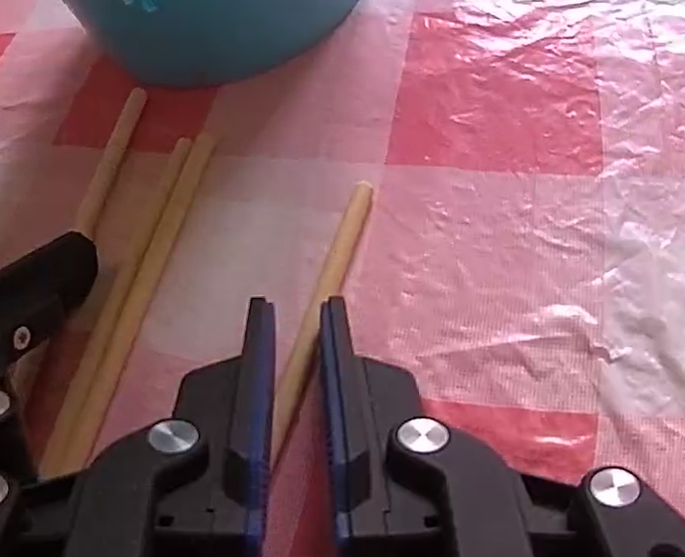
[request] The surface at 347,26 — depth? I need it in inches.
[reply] 6.9 inches.
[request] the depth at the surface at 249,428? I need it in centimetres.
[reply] 8.9 centimetres.
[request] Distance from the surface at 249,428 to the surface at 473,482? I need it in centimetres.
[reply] 3.3 centimetres.
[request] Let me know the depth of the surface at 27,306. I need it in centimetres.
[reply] 12.2 centimetres.
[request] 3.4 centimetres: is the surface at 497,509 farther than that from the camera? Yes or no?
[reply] Yes.
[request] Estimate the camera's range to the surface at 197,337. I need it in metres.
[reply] 0.141 metres.
